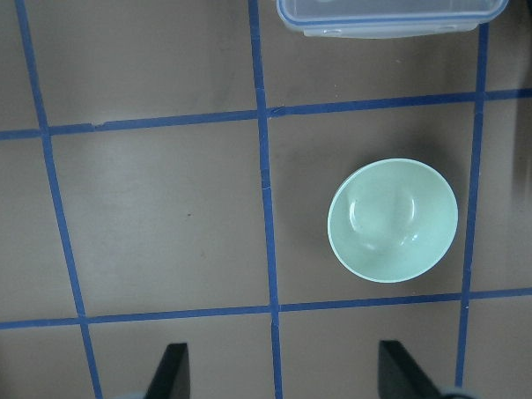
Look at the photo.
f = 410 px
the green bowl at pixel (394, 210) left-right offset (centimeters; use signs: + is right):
15.0
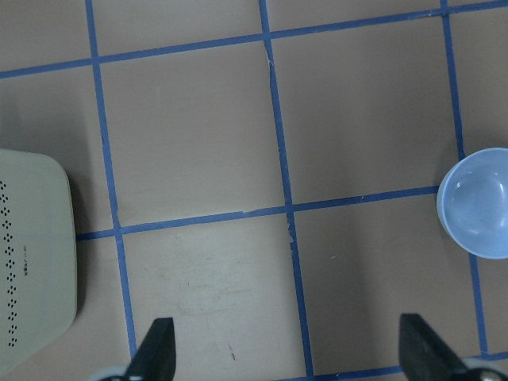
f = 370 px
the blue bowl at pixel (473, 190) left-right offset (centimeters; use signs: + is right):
27.6
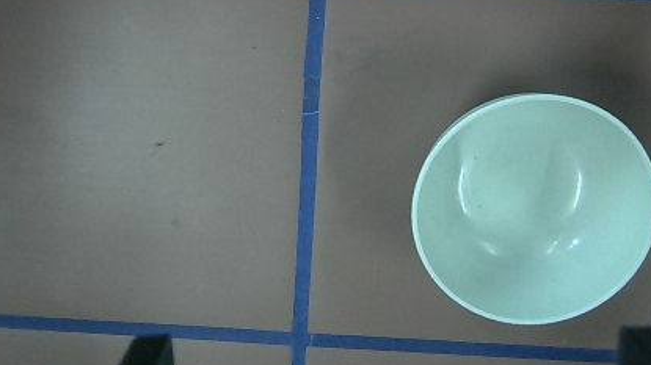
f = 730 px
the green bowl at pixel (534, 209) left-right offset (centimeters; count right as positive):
10.8
